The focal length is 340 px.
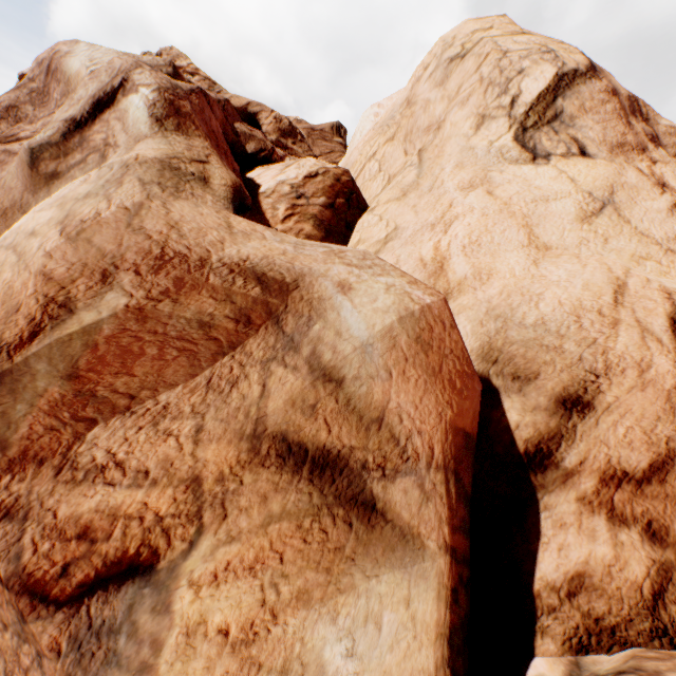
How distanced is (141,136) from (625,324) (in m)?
8.40

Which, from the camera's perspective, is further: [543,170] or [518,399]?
[543,170]

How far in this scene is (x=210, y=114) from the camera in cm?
840

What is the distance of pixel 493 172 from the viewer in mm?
7203

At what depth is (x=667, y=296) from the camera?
461cm

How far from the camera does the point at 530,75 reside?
8219 millimetres

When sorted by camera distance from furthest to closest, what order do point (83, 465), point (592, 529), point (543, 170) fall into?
point (543, 170) > point (592, 529) > point (83, 465)

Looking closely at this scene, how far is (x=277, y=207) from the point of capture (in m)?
8.05

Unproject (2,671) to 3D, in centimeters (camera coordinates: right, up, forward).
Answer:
(-317, -315, 320)

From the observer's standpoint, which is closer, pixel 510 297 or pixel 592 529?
pixel 592 529

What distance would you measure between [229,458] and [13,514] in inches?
81.6

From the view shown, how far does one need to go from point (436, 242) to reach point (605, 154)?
4.49 metres

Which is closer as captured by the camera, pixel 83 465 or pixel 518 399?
pixel 83 465

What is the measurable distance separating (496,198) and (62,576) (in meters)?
8.36

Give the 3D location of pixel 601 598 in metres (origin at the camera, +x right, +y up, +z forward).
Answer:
(2.89, -2.86, 3.71)

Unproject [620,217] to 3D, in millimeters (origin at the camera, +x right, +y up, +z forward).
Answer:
(5198, 2225, 6219)

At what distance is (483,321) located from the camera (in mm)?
5246

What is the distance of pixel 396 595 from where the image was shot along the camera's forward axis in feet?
10.5

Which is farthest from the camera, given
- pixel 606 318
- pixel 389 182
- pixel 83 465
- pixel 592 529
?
pixel 389 182

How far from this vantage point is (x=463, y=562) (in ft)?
11.4

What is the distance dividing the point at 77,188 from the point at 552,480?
698cm

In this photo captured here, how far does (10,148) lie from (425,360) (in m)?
11.2

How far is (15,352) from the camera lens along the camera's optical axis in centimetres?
359
